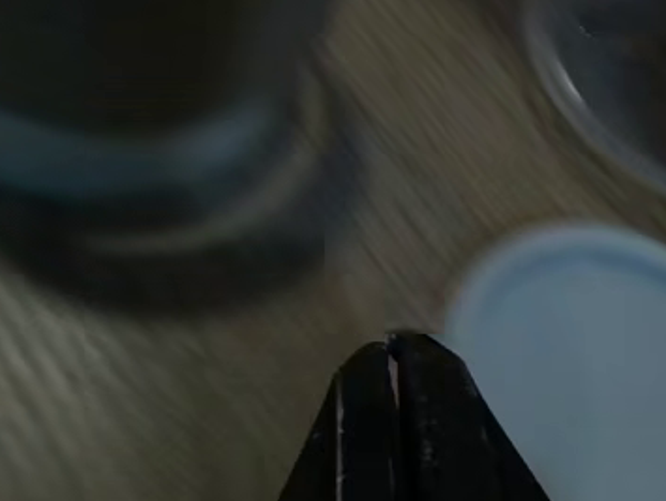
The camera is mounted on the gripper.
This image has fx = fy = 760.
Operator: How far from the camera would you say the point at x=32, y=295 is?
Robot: 0.126 meters
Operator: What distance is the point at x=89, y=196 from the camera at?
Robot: 0.135 meters
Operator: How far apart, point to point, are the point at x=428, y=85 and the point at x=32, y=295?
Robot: 0.096 meters
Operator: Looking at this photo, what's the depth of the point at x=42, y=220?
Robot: 0.132 meters
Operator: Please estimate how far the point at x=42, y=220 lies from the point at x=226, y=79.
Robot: 0.043 meters
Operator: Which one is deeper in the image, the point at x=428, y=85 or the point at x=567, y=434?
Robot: The point at x=428, y=85
